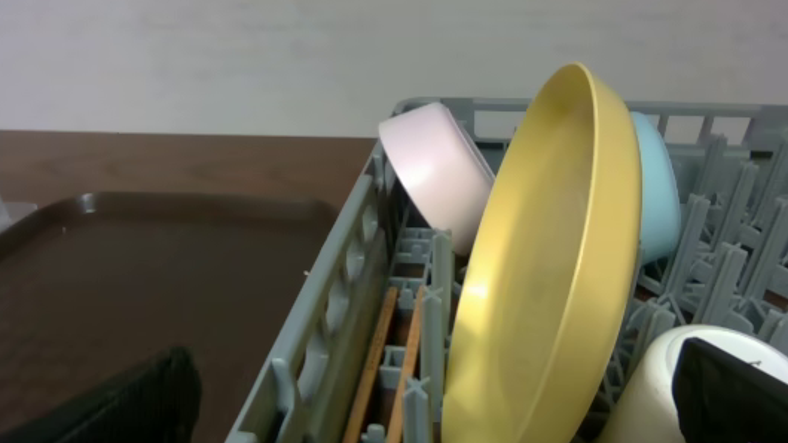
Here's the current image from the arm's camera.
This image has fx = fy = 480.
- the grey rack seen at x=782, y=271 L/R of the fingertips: Right.
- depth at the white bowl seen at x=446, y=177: 12.3 inches.
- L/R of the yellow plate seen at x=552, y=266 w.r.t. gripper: Right.
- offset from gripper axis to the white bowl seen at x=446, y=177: 0.5 inches to the right, then 1.6 inches down.
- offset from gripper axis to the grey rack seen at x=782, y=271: 10.0 inches to the right, then 4.5 inches down.
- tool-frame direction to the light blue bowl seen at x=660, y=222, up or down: Down.
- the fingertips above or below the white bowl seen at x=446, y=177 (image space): Below.
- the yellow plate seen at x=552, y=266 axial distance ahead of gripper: 5.4 inches.
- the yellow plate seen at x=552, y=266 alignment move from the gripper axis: 2.5 inches to the right, then 2.2 inches down.
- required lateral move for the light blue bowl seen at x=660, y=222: Right.
